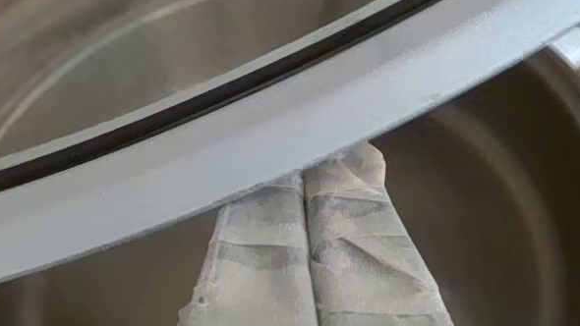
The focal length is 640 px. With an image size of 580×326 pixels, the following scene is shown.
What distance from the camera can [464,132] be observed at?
1.281 feet

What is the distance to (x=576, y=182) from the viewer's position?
0.31 metres

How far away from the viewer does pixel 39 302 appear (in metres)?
0.34

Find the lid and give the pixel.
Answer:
[241, 115]

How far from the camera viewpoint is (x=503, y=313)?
34.8 cm

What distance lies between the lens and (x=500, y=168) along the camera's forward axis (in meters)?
0.37

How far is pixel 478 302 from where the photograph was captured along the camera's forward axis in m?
0.36

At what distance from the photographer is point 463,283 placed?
0.37 meters

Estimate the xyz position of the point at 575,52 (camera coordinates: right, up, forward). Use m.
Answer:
(0.154, 0.061, 0.359)

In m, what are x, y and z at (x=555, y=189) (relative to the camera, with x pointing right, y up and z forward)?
(0.134, -0.013, 0.334)

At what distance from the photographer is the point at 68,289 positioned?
0.36 metres

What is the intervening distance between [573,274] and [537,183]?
5.6 centimetres
